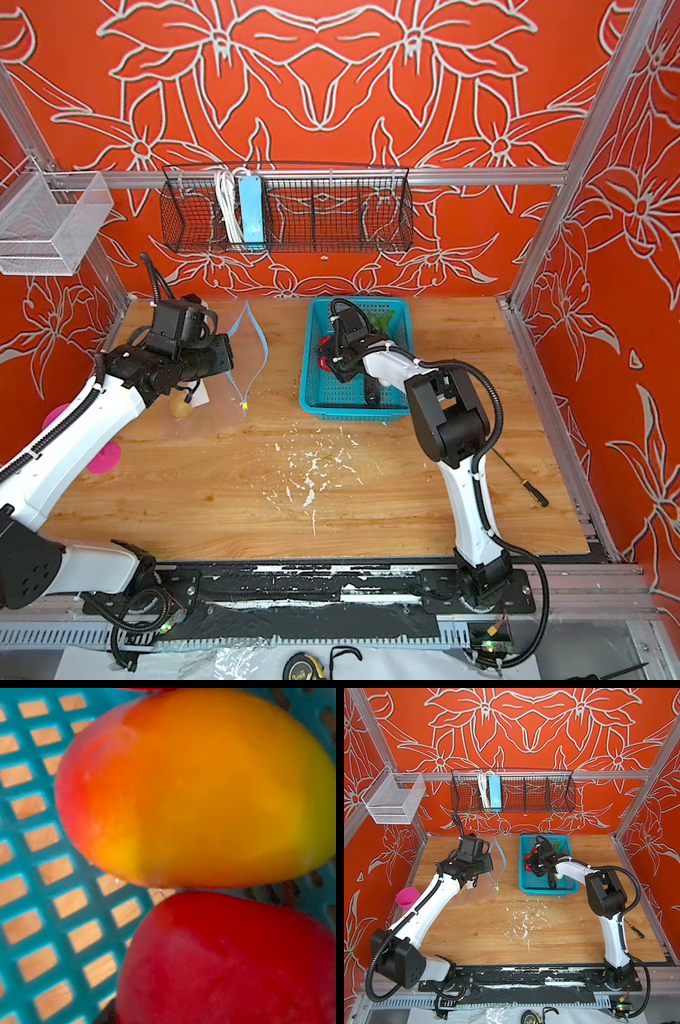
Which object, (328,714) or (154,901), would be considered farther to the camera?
(154,901)

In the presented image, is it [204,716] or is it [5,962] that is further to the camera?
[5,962]

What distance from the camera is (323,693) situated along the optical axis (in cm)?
8.5

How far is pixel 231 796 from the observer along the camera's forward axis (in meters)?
0.072

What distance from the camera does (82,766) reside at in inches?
3.61

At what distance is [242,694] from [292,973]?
57 mm

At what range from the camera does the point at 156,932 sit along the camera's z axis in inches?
3.47

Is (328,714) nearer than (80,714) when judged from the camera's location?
Yes

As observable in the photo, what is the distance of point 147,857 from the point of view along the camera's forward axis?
0.283 feet

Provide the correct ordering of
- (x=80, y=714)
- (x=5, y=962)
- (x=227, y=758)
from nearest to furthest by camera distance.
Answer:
(x=227, y=758) < (x=5, y=962) < (x=80, y=714)

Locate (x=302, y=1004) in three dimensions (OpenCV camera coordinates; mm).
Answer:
(27, 27, 71)

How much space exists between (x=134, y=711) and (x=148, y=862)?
0.109ft

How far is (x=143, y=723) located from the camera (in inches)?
3.20

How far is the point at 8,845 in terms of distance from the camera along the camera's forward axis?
0.401ft

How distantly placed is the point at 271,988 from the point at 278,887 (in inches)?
1.95

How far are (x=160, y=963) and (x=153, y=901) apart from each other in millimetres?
50

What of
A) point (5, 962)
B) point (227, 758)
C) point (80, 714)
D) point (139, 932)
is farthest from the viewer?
point (80, 714)

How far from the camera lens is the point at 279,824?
7.3 centimetres

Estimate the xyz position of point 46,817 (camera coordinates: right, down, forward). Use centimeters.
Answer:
(-3.8, -1.3, 12.7)

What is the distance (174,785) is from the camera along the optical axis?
76mm

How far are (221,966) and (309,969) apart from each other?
18 mm

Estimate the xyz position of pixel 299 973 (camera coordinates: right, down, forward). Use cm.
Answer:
(2.7, 2.2, 7.3)
